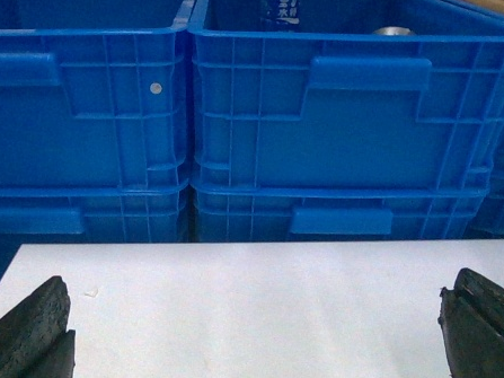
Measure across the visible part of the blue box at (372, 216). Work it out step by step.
Physical span ≈ 29.6 cm
Opposite edges: (197, 212), (471, 219)
Apparent span = √((471 − 197)² + (219 − 212)²) = 274 px
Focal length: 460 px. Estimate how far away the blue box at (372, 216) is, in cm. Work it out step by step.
Distance = focal length × physical span / apparent span = 460 × 29.6 / 274 = 49.7 cm
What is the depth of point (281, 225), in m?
0.490
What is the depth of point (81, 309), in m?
0.397
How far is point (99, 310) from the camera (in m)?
0.397
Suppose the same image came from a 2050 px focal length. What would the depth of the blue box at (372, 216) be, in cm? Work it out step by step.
Distance = focal length × physical span / apparent span = 2050 × 29.6 / 274 = 221.5 cm
